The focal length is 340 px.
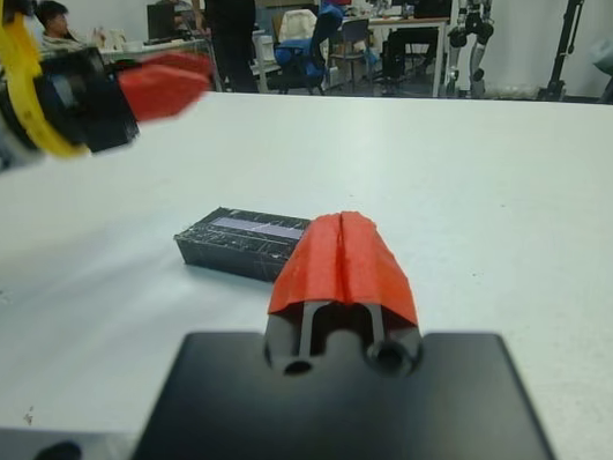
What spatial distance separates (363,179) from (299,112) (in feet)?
1.007

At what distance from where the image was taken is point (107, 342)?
230 millimetres

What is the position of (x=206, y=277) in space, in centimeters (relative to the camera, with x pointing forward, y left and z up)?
(27.4, 7.8, -3.8)

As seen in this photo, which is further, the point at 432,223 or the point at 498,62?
the point at 498,62

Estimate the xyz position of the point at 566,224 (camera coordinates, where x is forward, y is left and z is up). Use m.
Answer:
(0.281, -0.226, 0.005)

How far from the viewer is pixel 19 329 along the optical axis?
0.249 meters

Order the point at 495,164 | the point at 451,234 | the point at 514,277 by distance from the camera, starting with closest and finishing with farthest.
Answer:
the point at 514,277 → the point at 451,234 → the point at 495,164

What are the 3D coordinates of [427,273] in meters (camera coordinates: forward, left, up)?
(0.249, -0.091, -0.032)

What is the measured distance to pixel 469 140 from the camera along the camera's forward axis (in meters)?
0.462

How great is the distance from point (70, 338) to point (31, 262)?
12.4 centimetres

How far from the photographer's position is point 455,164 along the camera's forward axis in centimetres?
40.0

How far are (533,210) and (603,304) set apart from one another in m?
0.121

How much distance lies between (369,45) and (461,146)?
135.27 inches

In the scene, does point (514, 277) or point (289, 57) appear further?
point (289, 57)

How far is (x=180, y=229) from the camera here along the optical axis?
340 mm

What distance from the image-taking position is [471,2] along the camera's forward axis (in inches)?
92.12

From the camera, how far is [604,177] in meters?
0.343

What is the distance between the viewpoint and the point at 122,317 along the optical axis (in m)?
0.248

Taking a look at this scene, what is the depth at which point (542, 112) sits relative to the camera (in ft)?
1.747

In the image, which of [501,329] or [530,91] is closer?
[501,329]

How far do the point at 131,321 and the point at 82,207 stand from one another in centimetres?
22.0

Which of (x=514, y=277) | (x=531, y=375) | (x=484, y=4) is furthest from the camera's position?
(x=484, y=4)

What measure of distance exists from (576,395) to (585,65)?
3.242 metres
